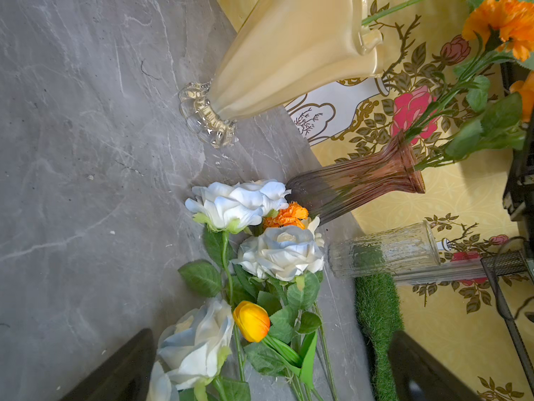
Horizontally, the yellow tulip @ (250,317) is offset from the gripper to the left.
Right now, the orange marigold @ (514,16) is 35 centimeters from the gripper tips.
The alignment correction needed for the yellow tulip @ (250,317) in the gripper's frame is 2 centimeters left and 13 centimeters down.
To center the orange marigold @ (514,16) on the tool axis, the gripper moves 24 centimeters right and 14 centimeters up.
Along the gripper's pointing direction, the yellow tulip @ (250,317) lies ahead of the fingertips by 12 centimeters.
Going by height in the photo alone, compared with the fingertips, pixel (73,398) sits lower.
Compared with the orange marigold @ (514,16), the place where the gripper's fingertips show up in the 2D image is lower.
